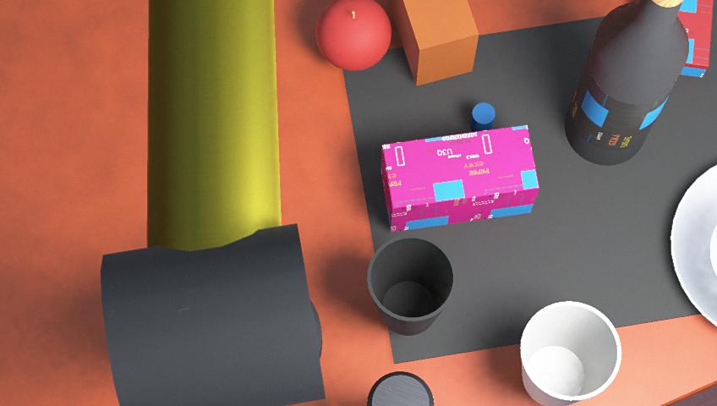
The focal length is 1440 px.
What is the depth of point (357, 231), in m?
1.314
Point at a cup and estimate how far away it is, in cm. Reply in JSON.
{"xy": [411, 282], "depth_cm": 129.2}
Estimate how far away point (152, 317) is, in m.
0.672
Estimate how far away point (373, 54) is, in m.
1.317
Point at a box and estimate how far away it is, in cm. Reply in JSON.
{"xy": [458, 178], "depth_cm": 125.2}
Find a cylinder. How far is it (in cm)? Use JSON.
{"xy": [482, 117], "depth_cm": 131.2}
